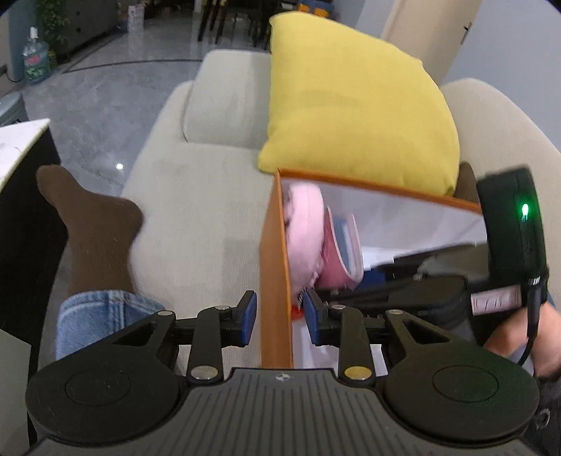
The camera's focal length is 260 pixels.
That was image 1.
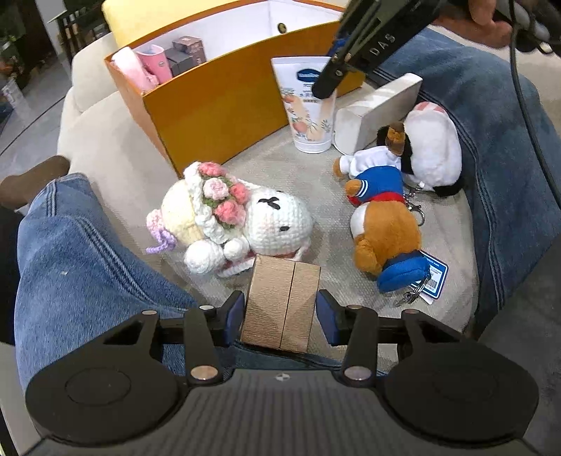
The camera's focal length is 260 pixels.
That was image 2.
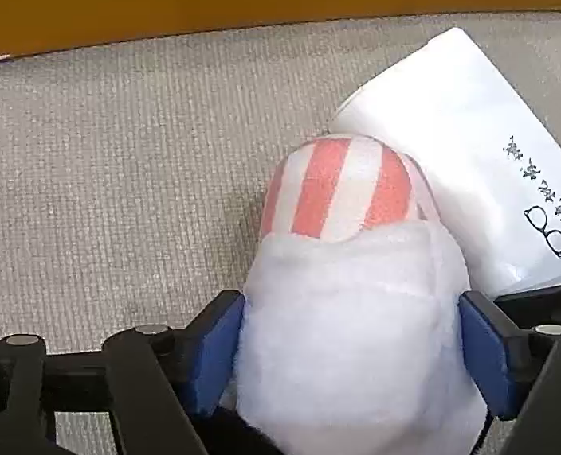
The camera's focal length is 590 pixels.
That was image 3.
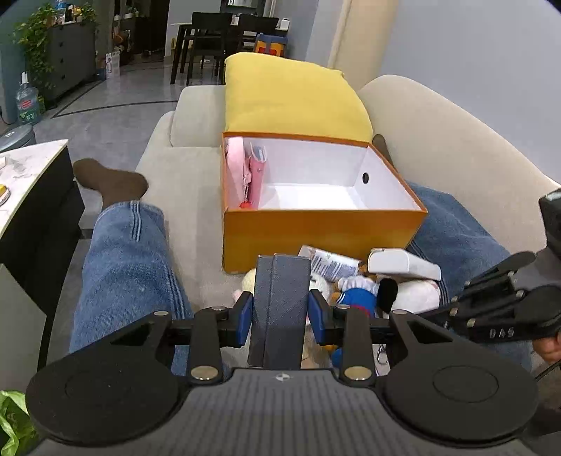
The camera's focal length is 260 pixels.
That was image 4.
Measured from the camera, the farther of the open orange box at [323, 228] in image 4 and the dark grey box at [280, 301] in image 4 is the open orange box.
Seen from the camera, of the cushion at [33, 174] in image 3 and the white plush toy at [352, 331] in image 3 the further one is the cushion.
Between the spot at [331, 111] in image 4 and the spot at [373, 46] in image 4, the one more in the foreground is the spot at [331, 111] in image 4.
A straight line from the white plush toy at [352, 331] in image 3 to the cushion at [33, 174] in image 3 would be 125 millimeters long.
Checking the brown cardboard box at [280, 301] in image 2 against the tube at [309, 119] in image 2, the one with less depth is the brown cardboard box.
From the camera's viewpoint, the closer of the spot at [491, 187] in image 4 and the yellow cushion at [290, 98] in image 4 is the spot at [491, 187] in image 4.
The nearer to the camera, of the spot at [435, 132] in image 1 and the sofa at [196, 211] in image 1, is the sofa at [196, 211] in image 1.
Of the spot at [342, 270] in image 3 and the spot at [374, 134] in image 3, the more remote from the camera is the spot at [374, 134] in image 3.
